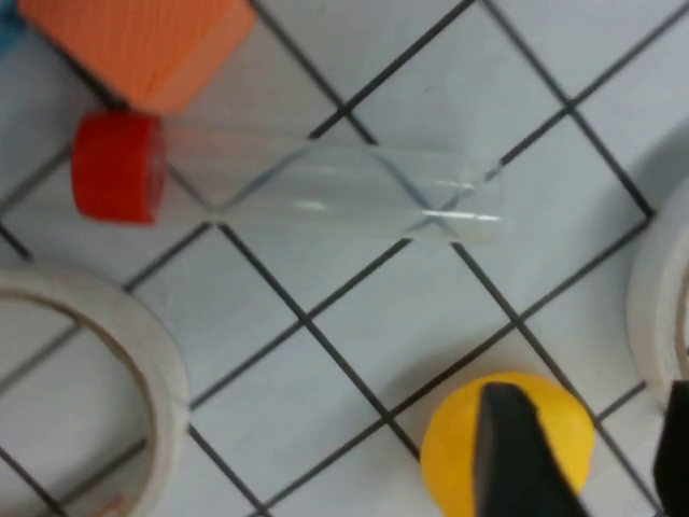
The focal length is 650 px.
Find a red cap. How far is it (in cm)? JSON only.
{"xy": [120, 166], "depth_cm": 16.0}
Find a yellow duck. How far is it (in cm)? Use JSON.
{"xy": [452, 442], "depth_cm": 17.9}
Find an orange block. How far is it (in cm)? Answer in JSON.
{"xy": [141, 44], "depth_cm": 14.9}
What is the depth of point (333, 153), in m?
0.190
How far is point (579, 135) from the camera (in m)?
0.190
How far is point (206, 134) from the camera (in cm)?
18.7
